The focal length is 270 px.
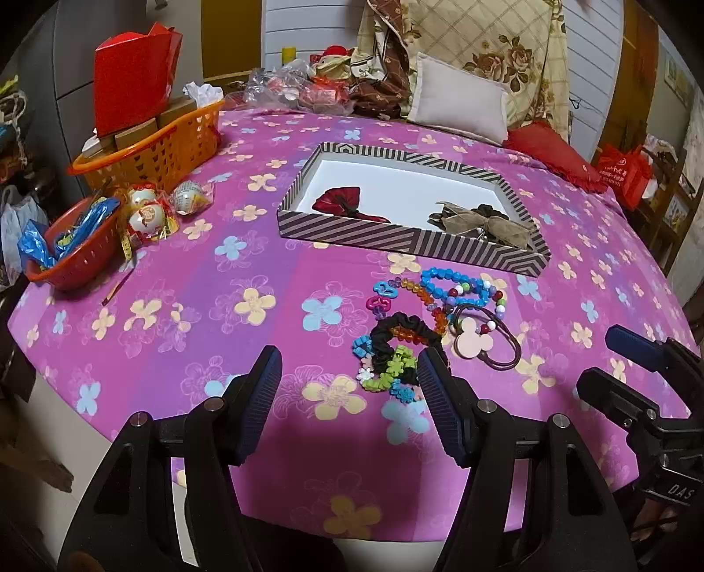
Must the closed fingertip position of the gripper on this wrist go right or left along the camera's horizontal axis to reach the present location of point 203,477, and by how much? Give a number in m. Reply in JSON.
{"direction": "left", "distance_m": 0.034}

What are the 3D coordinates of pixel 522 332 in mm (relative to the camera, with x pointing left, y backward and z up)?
(-177, -232, -46)

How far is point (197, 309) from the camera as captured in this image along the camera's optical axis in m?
0.227

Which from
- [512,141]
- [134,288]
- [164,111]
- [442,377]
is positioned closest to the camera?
[442,377]

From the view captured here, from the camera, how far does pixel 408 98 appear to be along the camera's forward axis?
0.815 meters

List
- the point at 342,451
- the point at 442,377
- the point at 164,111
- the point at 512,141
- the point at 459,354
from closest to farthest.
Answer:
the point at 442,377
the point at 342,451
the point at 459,354
the point at 164,111
the point at 512,141

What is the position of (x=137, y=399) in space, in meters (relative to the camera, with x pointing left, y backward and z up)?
(0.176, -0.161, -0.093)

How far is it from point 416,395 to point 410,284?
11.2 cm

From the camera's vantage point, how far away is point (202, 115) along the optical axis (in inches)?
14.53

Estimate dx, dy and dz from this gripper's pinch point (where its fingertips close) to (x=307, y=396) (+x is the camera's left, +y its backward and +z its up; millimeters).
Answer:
(30, -55, -45)

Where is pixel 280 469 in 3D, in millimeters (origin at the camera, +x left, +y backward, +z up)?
(45, -148, -122)

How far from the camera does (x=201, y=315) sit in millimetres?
224

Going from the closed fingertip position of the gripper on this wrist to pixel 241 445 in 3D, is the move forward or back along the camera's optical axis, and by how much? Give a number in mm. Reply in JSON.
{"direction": "back", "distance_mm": 67}

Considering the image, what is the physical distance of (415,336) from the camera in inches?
8.55

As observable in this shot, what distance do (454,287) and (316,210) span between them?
19.2 cm

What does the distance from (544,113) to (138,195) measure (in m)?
1.377

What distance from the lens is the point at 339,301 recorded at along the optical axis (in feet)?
0.808

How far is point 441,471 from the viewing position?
0.495ft

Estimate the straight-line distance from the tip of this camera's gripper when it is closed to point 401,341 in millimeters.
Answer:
102

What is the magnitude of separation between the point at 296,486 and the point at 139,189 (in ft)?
1.305

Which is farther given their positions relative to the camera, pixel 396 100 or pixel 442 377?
pixel 396 100

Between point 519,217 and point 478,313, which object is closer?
point 478,313

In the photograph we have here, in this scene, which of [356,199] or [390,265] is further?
[356,199]

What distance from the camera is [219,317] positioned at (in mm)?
225

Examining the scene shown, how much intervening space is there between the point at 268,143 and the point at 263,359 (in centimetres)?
54.1

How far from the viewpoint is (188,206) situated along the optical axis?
0.987ft

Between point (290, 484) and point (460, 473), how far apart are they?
118mm
